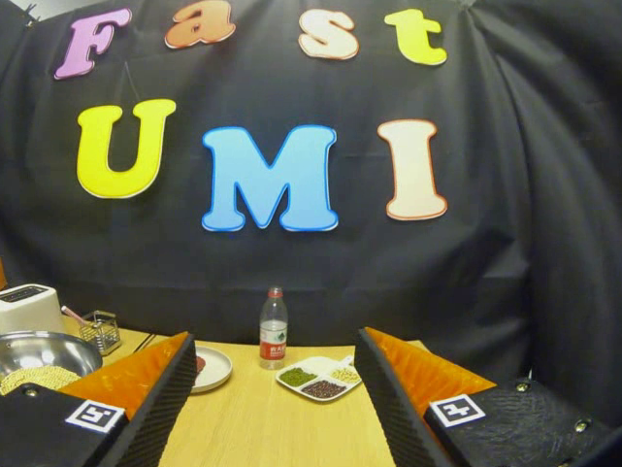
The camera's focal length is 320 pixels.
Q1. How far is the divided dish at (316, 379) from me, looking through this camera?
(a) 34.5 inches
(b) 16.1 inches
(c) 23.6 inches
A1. (c) 23.6 inches

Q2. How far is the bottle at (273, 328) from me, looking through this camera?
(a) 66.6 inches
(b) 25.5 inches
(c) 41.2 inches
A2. (b) 25.5 inches

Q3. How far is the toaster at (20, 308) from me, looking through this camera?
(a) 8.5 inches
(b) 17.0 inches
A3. (b) 17.0 inches

